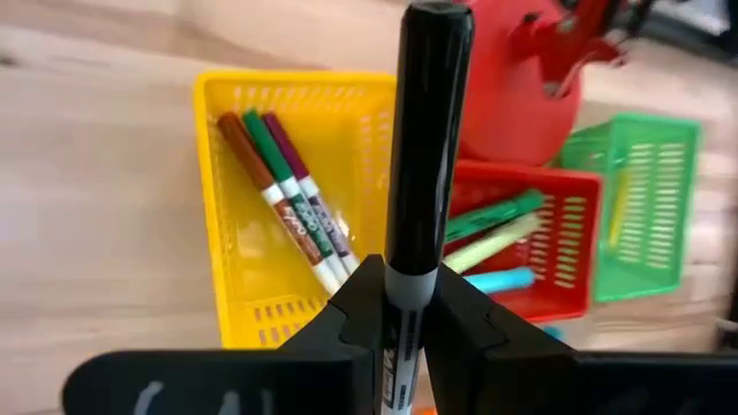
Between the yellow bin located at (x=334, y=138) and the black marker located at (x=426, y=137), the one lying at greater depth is the yellow bin.
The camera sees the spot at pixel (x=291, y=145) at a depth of 24 centimetres.
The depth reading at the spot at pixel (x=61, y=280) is 21 centimetres.
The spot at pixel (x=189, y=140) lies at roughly 23 centimetres from the camera.
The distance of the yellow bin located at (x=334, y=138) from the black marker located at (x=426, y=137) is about 20 centimetres.
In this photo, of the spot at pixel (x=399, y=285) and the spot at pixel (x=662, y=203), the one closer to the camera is the spot at pixel (x=399, y=285).
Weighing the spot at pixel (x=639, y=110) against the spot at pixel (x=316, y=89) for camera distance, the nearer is the spot at pixel (x=316, y=89).
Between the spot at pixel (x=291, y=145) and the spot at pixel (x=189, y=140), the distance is 6 centimetres.
